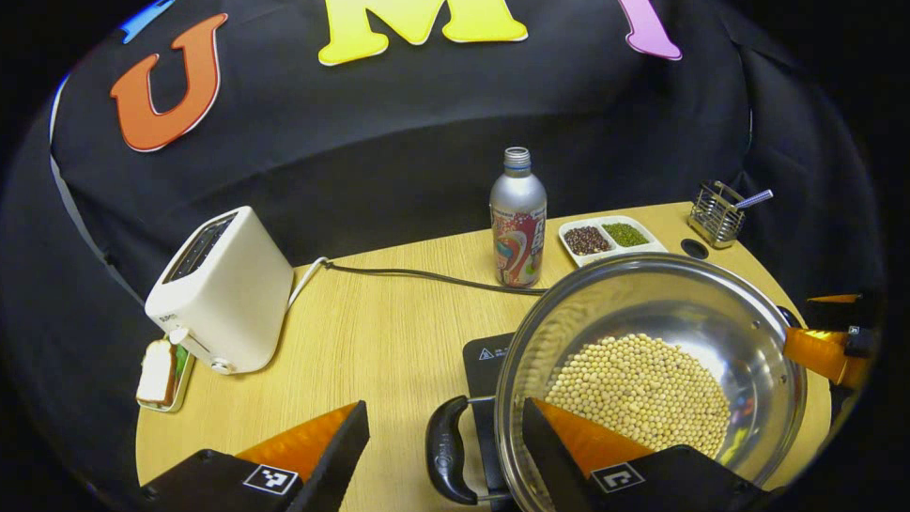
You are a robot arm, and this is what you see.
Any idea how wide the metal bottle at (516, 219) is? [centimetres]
5.2 cm

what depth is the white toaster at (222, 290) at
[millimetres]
241 mm

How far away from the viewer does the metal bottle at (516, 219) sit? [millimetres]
262 mm

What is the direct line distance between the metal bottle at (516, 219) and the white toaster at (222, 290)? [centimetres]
30.2 cm

